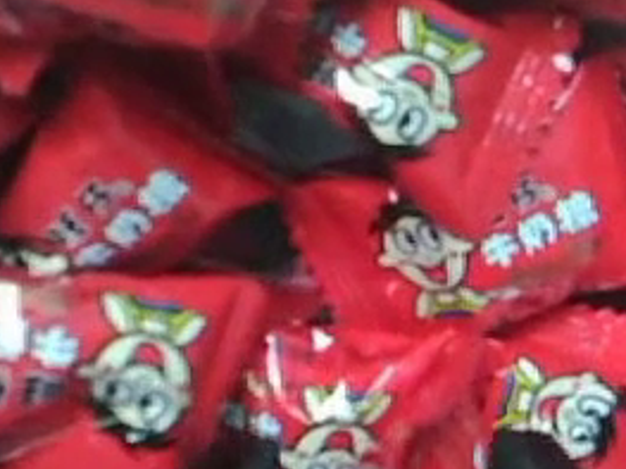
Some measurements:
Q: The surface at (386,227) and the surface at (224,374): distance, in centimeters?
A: About 2.7cm.
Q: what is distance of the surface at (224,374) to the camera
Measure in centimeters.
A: Its depth is about 12.4cm.
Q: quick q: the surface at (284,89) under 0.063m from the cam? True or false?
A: False.
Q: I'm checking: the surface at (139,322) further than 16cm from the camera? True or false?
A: False.
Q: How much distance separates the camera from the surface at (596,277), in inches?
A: It's about 5.4in away.
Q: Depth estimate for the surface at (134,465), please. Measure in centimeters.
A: Roughly 11.8cm from the viewpoint.
